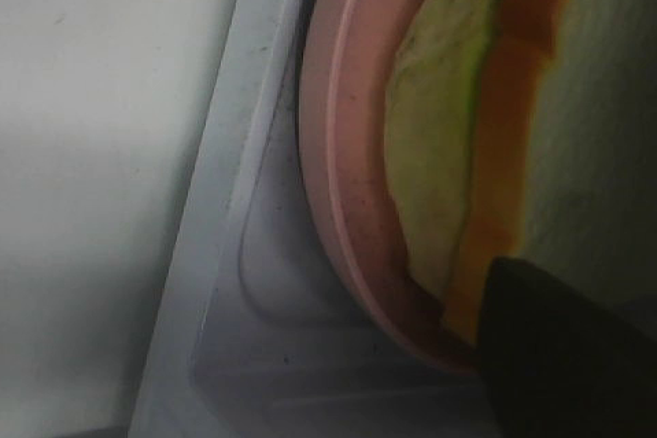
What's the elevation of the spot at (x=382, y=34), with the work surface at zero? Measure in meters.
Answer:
0.063
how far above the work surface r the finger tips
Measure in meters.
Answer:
0.136
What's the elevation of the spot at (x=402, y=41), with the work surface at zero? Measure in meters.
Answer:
0.065
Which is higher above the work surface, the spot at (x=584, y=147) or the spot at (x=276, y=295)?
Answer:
spot at (x=584, y=147)
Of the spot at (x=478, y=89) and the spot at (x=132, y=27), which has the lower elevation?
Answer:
spot at (x=132, y=27)
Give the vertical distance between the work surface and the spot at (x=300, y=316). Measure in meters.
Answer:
0.034
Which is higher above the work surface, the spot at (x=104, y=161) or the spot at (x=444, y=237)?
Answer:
spot at (x=444, y=237)
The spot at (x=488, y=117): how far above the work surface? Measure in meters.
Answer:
0.090
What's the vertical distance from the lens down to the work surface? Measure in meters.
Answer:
0.231
